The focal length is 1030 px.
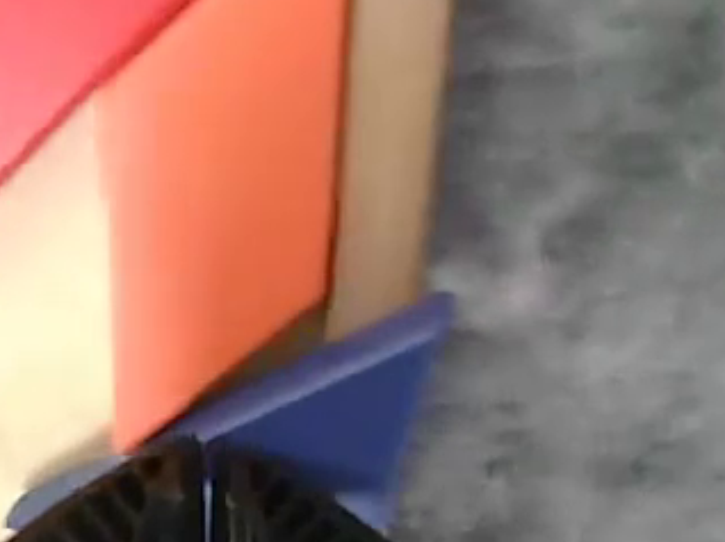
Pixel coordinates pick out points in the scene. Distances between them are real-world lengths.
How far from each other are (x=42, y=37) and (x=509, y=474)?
0.084m

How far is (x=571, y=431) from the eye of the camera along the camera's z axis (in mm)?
140

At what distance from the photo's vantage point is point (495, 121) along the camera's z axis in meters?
0.120

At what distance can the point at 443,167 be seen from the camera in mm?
122

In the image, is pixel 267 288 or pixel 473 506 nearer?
pixel 267 288

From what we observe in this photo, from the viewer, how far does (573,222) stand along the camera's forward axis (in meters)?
0.126

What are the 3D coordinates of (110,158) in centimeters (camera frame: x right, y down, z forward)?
(-2.8, -1.2, 11.2)

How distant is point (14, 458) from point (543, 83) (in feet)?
0.272

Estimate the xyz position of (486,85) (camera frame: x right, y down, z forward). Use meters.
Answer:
(0.014, -0.021, 0.118)

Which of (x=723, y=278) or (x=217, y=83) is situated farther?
(x=723, y=278)

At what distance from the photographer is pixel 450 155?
0.121 m

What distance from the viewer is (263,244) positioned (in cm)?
11.6

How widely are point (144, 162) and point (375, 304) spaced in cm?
3.1

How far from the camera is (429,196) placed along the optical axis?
121 mm

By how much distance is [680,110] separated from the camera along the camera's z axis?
120mm

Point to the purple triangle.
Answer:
(318, 411)
